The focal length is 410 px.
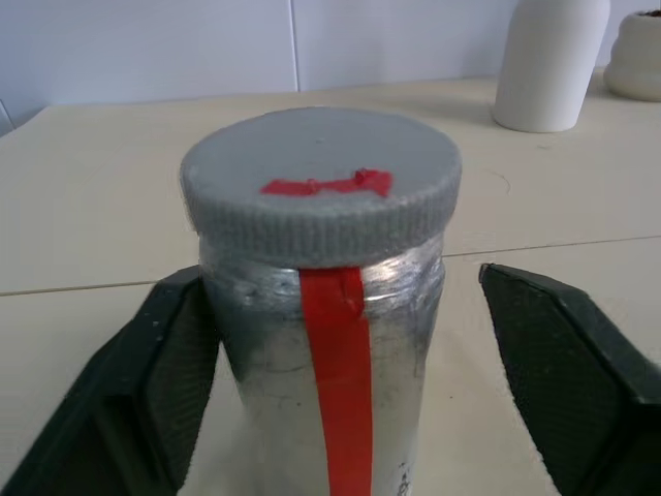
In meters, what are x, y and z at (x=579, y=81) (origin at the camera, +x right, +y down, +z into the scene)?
(0.219, -0.149, 0.353)

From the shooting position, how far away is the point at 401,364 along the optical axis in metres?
0.07

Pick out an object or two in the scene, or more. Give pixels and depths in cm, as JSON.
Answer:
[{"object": "grey lid", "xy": [319, 176], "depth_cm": 6.3}, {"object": "jar", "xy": [333, 393], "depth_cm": 7.1}]

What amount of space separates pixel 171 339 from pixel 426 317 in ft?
0.14

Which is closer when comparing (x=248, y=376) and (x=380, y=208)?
(x=380, y=208)

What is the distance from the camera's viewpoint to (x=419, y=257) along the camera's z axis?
0.07m

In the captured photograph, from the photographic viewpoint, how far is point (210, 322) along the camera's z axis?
8.0cm

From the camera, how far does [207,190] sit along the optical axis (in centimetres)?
6.1

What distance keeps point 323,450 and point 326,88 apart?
0.53m

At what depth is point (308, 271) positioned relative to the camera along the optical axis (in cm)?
6.0

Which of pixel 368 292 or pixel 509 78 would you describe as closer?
pixel 368 292

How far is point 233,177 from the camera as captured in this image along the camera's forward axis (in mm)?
64

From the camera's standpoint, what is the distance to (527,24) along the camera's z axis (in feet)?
1.12

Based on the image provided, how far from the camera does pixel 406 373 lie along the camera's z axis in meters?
0.08

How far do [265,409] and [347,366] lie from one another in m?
0.02

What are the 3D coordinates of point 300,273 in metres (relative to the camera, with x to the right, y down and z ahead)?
(-0.004, 0.003, 0.060)

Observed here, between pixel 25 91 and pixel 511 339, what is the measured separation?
0.68 m

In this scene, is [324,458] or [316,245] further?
[324,458]
